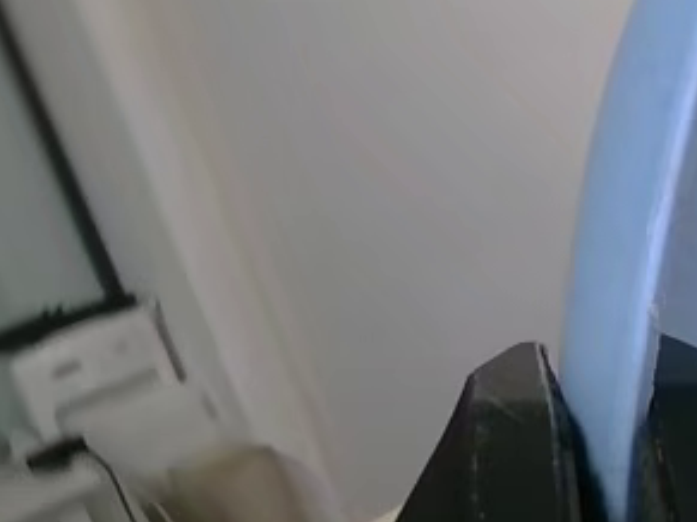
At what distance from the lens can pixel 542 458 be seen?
0.067 m

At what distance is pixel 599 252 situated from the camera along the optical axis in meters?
0.076

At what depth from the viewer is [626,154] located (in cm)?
7.7

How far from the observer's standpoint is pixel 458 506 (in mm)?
66

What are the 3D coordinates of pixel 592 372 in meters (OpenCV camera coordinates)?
(0.019, 0.009, 0.073)

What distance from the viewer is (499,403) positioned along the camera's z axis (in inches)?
2.89

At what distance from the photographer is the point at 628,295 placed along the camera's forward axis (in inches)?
2.76

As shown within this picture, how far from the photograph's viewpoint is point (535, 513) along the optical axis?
0.063 m

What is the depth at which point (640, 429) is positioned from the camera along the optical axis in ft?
0.226

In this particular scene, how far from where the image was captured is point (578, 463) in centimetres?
7.2
